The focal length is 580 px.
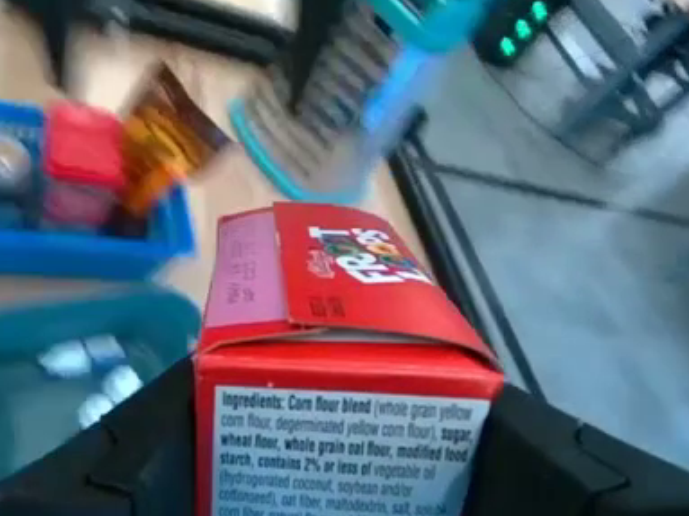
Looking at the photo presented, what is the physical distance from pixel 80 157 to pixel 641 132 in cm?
387.9

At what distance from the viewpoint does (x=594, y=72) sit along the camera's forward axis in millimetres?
3599

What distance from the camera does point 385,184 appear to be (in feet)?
2.176

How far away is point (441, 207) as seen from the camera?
93.18 inches

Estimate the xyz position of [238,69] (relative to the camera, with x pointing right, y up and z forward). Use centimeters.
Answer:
(-11.8, 20.8, 64.1)

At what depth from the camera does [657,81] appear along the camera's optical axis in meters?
3.585

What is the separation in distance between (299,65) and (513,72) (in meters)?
3.811

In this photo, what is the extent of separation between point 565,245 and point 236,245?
278.5cm

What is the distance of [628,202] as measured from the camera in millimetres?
3396

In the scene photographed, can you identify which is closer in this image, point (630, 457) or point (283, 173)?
point (630, 457)

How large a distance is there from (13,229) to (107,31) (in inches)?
10.70

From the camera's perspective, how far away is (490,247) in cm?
237.9

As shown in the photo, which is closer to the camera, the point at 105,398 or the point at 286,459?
the point at 286,459

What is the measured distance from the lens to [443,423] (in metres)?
0.083

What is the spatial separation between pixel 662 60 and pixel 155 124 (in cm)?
350.3

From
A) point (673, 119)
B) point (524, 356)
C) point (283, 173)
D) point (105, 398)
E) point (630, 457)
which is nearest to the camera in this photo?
point (630, 457)

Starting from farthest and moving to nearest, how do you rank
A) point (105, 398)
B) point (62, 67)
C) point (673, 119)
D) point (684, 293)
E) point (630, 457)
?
point (673, 119)
point (684, 293)
point (105, 398)
point (62, 67)
point (630, 457)

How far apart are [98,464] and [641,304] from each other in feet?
9.909

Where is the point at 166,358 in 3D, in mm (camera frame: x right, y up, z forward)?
(-118, -67, 375)

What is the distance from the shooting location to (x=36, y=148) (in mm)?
378

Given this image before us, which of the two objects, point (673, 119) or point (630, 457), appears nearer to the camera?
point (630, 457)

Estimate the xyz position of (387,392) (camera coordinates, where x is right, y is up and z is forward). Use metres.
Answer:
(0.006, -0.019, 0.081)

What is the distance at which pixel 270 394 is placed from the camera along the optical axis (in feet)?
0.260
